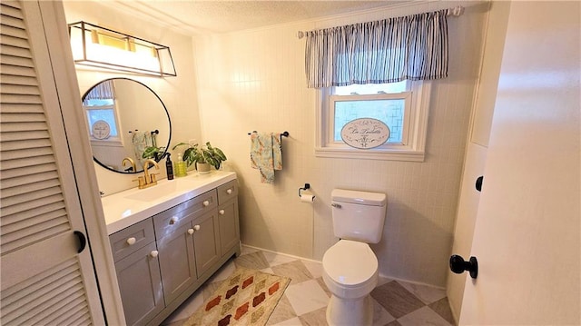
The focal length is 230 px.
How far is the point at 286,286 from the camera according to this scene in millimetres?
1994

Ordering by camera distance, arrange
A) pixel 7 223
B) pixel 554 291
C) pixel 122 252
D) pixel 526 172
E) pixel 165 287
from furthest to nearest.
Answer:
1. pixel 165 287
2. pixel 122 252
3. pixel 7 223
4. pixel 526 172
5. pixel 554 291

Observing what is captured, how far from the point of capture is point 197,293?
192cm

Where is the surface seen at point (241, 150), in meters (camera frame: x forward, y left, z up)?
(2.36, 0.50, 0.13)

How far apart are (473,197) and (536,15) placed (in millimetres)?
1315

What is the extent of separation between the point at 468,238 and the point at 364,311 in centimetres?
84

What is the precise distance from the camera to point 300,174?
219 centimetres

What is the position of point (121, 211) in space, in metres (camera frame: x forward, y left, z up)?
(1.40, 1.01, -0.29)

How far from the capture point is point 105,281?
0.93 meters

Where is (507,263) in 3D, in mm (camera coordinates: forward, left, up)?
(532, -492, -228)

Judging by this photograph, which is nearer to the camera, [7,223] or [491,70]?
[7,223]

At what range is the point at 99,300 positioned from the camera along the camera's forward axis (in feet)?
2.98

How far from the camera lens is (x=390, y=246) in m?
2.02

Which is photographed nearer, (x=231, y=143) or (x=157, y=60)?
(x=157, y=60)

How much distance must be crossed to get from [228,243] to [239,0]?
6.50 ft

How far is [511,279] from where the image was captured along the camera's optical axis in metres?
0.51

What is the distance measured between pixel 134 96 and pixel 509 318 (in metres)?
2.31

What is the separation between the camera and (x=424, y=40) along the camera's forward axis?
1.61m

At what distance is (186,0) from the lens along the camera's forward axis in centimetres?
156

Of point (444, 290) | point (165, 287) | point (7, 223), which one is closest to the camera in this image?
point (7, 223)

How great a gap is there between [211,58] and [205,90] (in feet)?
1.01

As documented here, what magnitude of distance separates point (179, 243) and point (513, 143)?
72.5 inches
